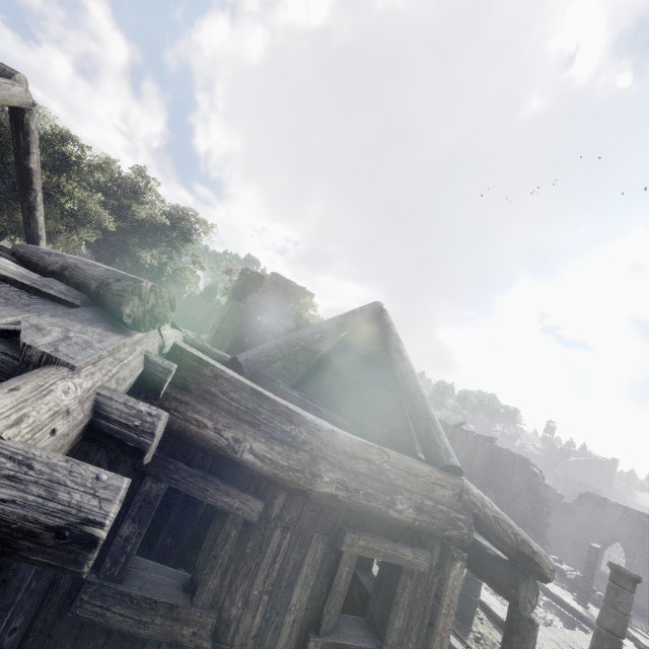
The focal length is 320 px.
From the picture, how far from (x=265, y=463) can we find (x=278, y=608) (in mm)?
1618

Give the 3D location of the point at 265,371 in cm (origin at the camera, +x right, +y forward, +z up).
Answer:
(-490, 2683, -390)

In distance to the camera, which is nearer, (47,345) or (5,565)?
(47,345)

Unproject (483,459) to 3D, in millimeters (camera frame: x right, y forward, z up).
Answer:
(14122, 28875, -12046)

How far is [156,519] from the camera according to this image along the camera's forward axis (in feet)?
24.5

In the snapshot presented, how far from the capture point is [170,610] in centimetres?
317

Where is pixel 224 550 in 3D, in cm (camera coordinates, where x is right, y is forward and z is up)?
(-106, 343, -238)

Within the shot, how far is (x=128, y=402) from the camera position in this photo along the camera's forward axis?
1.90 meters

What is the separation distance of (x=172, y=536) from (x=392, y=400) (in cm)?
541

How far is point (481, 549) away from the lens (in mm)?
5910

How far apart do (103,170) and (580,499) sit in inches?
1728

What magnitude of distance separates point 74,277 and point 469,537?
5800 mm

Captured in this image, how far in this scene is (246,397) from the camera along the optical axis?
365 cm

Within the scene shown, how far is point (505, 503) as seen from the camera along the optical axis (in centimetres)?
2673

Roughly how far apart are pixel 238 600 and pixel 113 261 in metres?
19.6

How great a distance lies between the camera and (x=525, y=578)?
5.20m

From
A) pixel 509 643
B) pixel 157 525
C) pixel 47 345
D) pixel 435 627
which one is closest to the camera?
pixel 47 345

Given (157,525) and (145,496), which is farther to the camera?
(157,525)

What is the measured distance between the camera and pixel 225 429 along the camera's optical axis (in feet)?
11.4

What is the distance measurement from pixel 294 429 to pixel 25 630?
9.23ft

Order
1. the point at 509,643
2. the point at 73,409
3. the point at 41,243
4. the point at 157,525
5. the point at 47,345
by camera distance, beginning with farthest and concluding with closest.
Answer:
the point at 41,243
the point at 157,525
the point at 509,643
the point at 47,345
the point at 73,409

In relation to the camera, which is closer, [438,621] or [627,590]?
[438,621]

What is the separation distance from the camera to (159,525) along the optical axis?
7.40 meters
